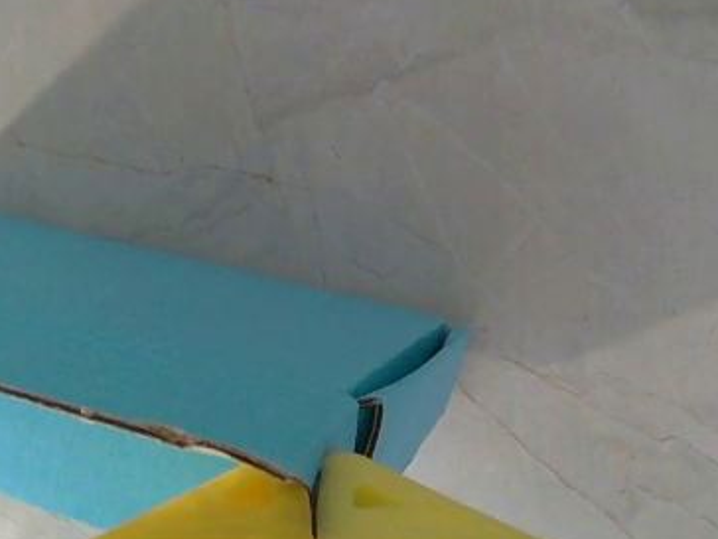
Query: Does the point at 52,536 lie farther from the camera than the point at 636,141?
Result: Yep
Query: How far from the camera would you say the point at 338,462 is, in cm? Number only.
Result: 8.9
Query: Judging from the image, how far is the point at 707,520 from the point at 618,83, in cm? Number only.
Result: 12.3
Query: Compare the point at 30,226 with the point at 618,83: which one is closer to the camera?
Result: point at 618,83
